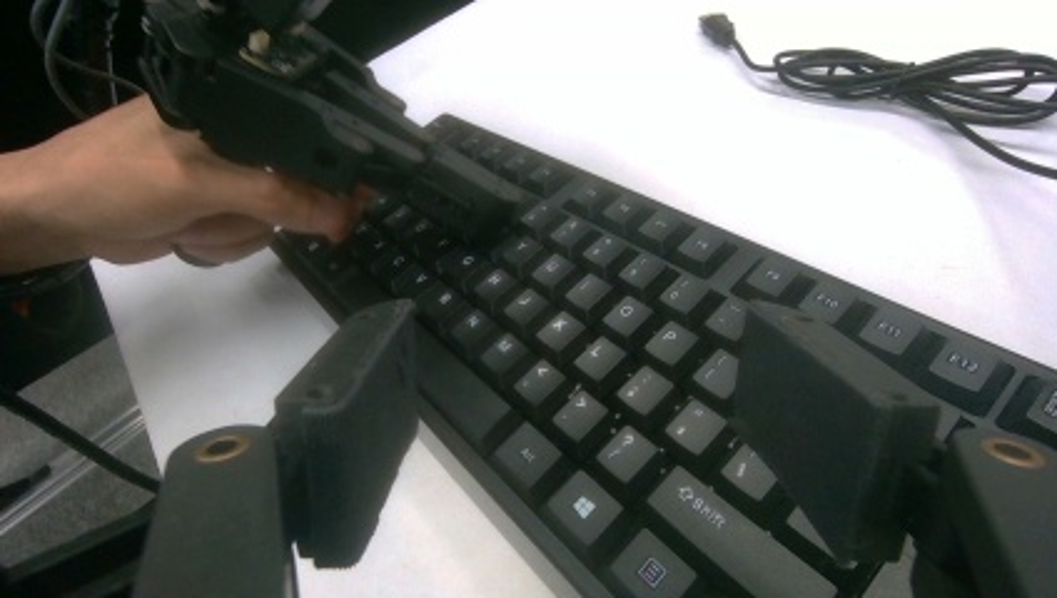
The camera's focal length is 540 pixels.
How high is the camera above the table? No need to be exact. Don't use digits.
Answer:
seventeen centimetres
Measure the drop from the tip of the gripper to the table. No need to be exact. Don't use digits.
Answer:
eight centimetres
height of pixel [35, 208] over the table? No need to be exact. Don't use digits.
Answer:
nine centimetres
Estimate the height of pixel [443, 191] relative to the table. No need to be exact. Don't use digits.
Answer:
five centimetres
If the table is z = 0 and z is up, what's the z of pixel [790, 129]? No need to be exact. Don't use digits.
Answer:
zero centimetres
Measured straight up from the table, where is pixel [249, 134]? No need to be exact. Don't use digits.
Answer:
nine centimetres
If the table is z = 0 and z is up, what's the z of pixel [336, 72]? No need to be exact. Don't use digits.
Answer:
nine centimetres
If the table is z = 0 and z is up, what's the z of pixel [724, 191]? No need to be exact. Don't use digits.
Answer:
zero centimetres
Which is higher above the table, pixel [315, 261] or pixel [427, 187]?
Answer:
pixel [427, 187]
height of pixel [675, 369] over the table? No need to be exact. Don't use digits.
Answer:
two centimetres
